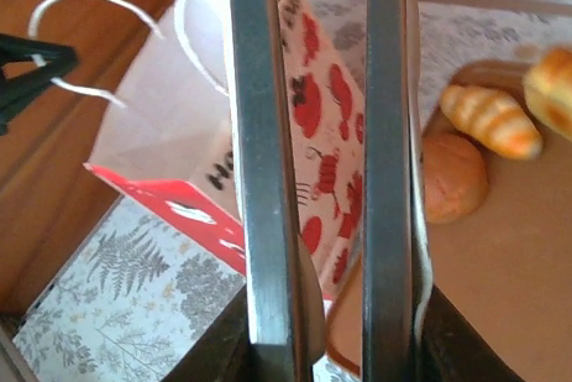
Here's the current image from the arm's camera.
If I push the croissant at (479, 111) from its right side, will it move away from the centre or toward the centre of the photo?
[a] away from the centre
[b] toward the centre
[b]

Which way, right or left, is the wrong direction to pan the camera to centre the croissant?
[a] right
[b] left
[b]

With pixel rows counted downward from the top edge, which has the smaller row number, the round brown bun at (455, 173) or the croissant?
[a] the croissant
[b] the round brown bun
[a]

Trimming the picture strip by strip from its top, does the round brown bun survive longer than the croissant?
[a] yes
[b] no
[a]

